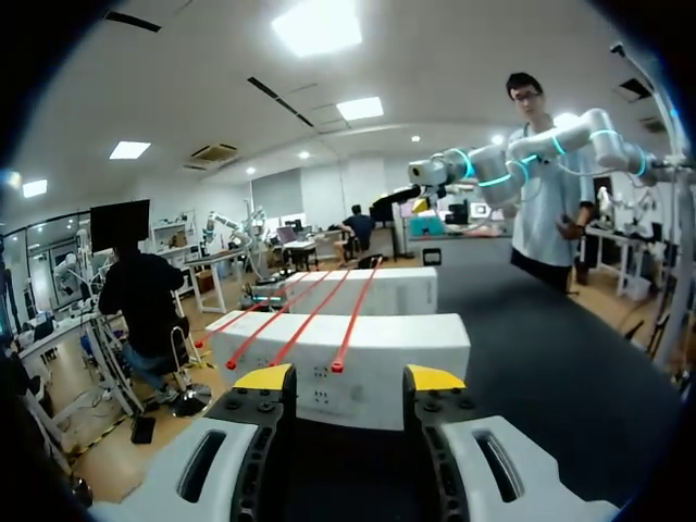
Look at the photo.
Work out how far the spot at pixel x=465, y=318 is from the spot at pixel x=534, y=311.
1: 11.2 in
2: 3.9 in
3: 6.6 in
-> 3
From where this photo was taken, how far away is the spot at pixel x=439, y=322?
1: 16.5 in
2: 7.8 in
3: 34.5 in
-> 2
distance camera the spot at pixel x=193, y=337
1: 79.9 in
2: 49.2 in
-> 1
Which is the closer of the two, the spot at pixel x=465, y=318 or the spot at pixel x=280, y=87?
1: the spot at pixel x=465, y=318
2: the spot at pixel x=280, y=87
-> 1
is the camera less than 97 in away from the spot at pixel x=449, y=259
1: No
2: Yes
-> 2
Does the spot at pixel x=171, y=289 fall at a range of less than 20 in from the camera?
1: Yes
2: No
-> 2
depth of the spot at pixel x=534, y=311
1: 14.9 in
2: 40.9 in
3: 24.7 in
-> 1
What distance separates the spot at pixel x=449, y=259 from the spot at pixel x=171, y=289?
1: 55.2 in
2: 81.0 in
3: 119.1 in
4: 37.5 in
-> 2
